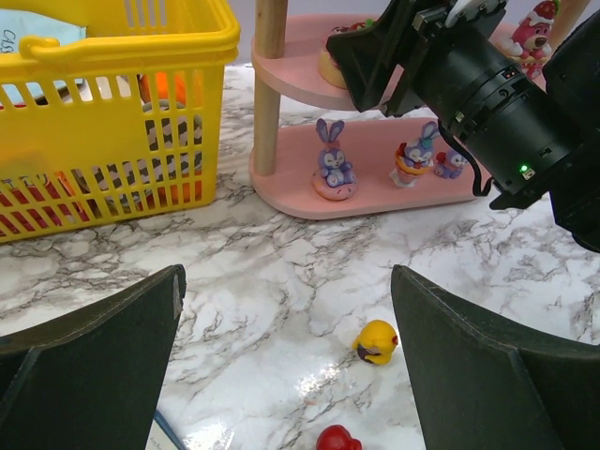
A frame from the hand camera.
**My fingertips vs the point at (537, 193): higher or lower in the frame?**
The fingertips are lower in the frame.

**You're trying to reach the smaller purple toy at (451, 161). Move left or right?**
My answer: right.

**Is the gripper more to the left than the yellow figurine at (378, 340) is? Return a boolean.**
True

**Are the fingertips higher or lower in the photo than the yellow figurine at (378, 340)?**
In the photo, the fingertips appear higher than the yellow figurine at (378, 340).

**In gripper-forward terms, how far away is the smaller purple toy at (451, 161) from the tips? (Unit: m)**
Still 0.323 m.

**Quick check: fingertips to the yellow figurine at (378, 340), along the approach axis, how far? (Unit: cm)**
6.3 cm.

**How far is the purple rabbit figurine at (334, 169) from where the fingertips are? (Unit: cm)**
Estimated at 34.8 cm.

